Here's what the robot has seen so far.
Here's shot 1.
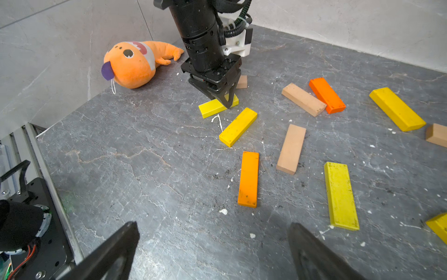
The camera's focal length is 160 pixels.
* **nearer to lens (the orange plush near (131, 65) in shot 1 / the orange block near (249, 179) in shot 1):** orange block
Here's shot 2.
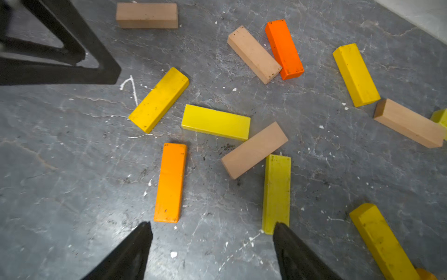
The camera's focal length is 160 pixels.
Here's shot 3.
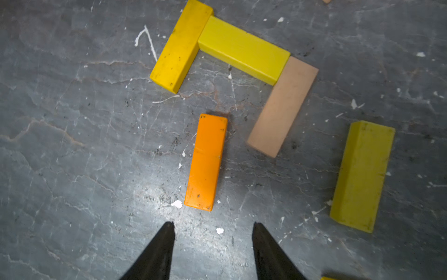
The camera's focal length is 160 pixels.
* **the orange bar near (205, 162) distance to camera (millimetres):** 154
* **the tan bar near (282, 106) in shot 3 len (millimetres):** 89
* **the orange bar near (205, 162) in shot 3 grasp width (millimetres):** 28
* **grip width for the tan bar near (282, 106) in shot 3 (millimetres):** 30
